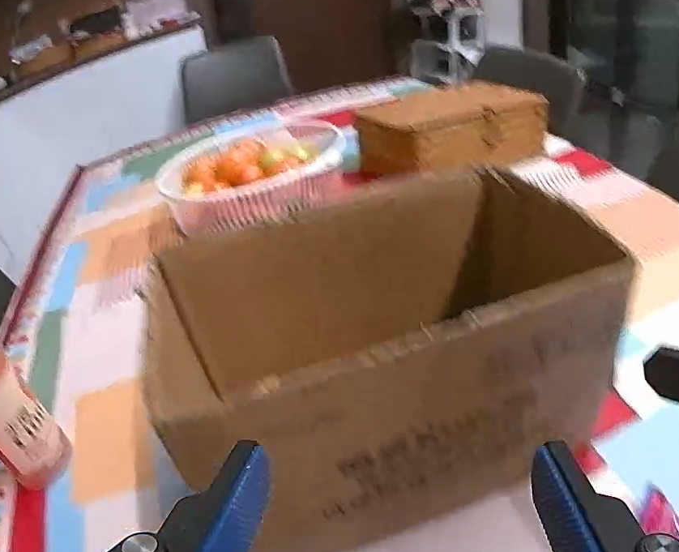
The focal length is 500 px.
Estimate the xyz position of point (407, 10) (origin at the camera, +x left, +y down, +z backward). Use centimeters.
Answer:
(-29.6, -131.1, -218.4)

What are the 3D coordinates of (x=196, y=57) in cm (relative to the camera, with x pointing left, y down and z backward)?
(52.4, -78.2, -161.4)

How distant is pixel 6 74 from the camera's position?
5.494 feet

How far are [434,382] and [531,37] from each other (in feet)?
6.677

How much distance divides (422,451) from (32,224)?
2063 mm

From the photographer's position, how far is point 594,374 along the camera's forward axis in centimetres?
23.5

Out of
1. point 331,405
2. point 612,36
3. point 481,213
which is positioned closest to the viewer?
point 331,405

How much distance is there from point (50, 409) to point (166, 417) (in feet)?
1.069

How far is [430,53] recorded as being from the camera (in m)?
2.219

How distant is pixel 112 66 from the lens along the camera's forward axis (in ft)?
5.504

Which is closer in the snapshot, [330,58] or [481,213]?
[481,213]

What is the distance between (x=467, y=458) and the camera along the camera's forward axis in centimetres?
24.0

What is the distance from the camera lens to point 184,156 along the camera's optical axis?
2.330 ft

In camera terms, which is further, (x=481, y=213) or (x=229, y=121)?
(x=229, y=121)

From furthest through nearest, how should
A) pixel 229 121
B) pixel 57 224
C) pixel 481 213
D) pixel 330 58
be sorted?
1. pixel 330 58
2. pixel 229 121
3. pixel 57 224
4. pixel 481 213

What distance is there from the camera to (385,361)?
0.186 m

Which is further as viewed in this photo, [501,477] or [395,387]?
[501,477]

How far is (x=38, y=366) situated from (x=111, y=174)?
0.623m

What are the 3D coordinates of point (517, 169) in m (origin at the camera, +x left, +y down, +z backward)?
(-0.249, -0.156, -0.667)

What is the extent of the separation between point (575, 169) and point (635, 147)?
1239 mm

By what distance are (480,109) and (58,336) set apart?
58.9 centimetres

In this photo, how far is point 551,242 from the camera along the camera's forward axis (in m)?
0.282

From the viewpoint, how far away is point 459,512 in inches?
10.76
